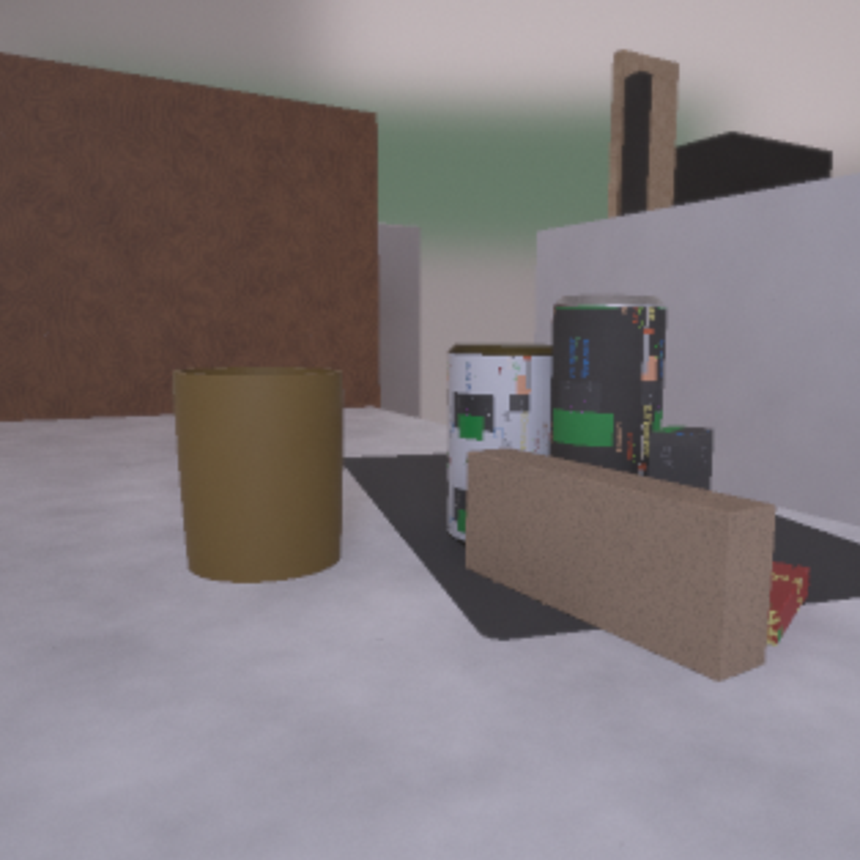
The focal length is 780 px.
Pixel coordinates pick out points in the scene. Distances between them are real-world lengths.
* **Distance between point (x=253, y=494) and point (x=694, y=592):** 8 inches
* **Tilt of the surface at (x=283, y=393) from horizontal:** 90 degrees
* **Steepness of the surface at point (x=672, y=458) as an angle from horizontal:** 90 degrees
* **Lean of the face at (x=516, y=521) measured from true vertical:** 0 degrees
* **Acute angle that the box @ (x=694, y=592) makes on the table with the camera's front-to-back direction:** 31 degrees
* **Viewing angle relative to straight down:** 83 degrees
